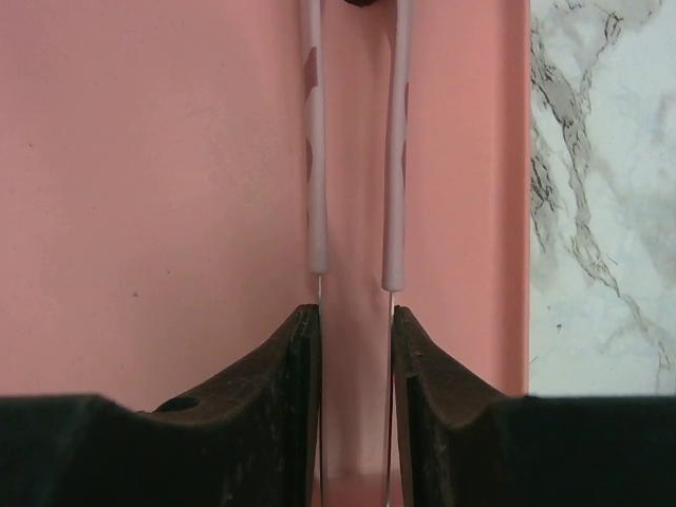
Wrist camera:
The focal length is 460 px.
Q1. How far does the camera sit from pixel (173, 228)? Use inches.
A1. 6.1in

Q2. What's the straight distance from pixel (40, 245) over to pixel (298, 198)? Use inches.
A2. 3.2in

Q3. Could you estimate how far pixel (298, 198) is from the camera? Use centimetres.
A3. 16.2cm

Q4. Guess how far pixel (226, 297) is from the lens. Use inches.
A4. 6.2in

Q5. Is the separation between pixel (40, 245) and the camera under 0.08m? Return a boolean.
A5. False

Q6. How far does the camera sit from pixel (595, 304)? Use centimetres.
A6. 18.5cm

